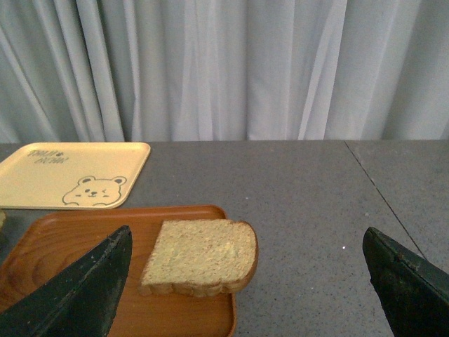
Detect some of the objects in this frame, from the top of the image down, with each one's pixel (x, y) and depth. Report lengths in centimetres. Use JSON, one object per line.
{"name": "white curtain", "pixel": [79, 70], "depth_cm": 58.8}
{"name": "brown tray", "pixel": [55, 241], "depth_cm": 42.2}
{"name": "bread slice", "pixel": [195, 258], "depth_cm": 36.1}

